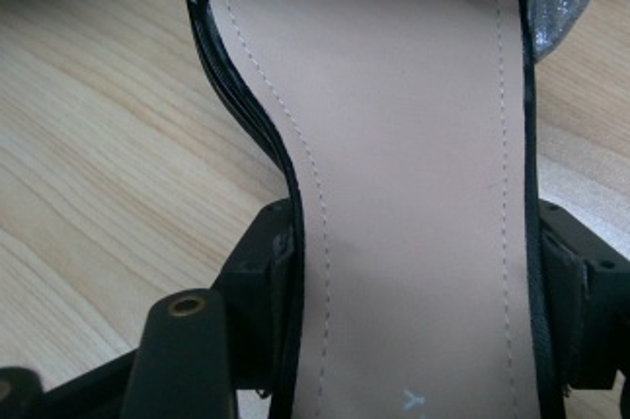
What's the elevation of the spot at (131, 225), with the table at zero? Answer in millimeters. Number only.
0

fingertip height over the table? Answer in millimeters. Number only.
32

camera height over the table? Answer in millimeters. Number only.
143

